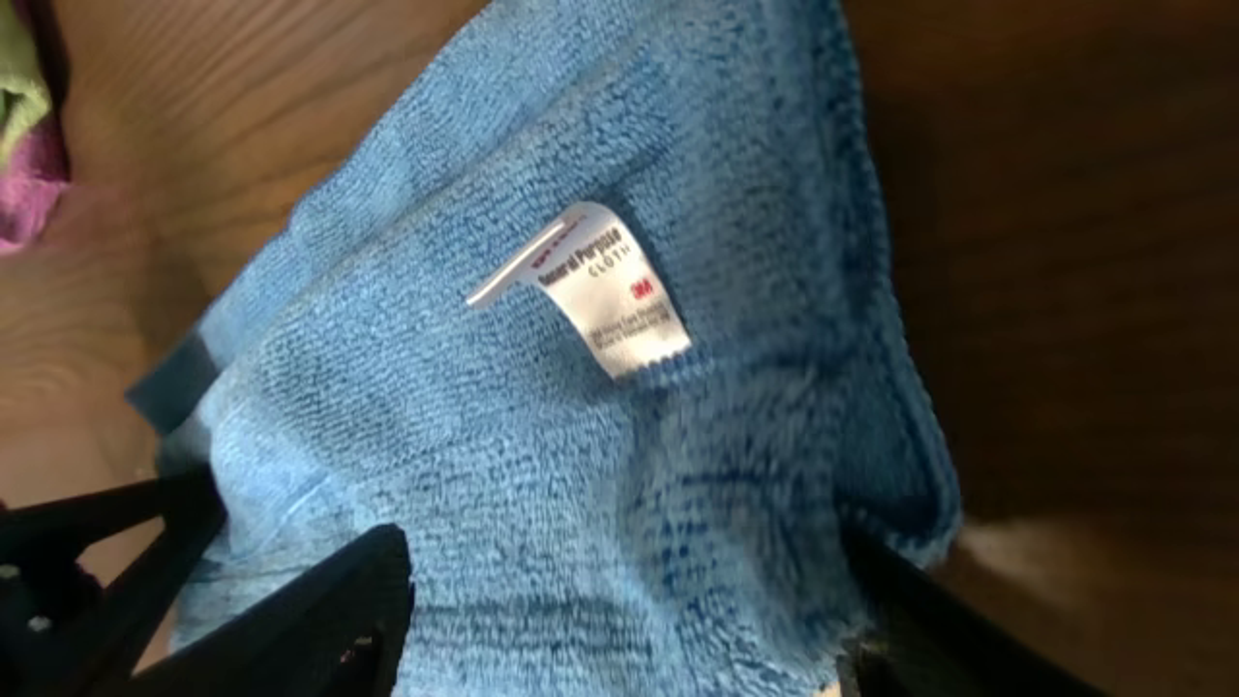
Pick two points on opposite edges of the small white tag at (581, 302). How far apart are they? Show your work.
True span ≈ 2.9 cm
Endpoints: (529, 244), (639, 367)
Span in the image = √((639 - 529)² + (367 - 244)²) = 165 px
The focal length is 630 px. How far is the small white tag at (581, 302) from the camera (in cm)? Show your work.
Depth = focal length · true span / span in the image = 630 · 2.9 / 165 = 11.1 cm
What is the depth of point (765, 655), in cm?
8.7
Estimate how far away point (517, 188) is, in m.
0.11
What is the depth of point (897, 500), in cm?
8.5
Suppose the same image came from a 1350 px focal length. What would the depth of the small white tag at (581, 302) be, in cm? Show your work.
Depth = focal length · true span / span in the image = 1350 · 2.9 / 165 = 23.7 cm
